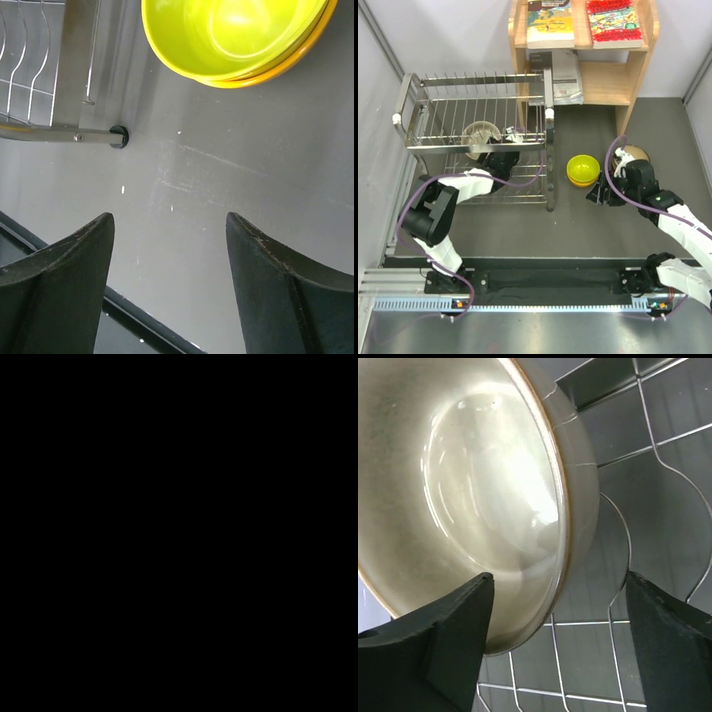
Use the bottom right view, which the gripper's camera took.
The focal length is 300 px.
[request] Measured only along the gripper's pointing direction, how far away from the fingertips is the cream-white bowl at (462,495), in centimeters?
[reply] 5.6
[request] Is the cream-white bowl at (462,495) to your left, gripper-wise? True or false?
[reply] true
